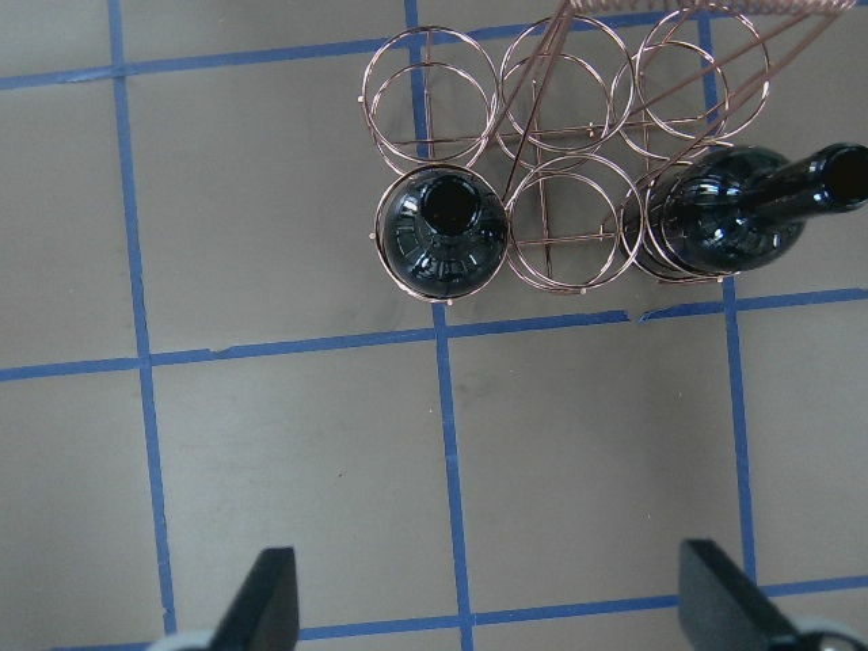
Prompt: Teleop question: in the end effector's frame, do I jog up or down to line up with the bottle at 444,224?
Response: up

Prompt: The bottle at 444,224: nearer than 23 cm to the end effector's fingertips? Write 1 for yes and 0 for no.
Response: 1

